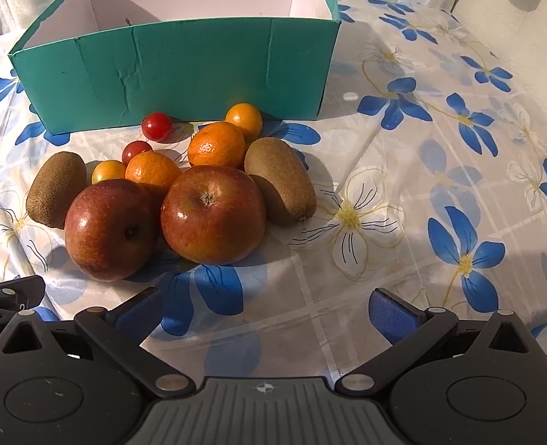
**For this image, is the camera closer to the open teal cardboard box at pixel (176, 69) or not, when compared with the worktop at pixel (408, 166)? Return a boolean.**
true

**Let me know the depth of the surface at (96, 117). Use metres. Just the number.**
0.247

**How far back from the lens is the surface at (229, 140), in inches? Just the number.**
8.8

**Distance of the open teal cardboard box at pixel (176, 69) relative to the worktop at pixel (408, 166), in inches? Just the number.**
8.7

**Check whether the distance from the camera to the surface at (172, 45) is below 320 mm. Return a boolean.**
true

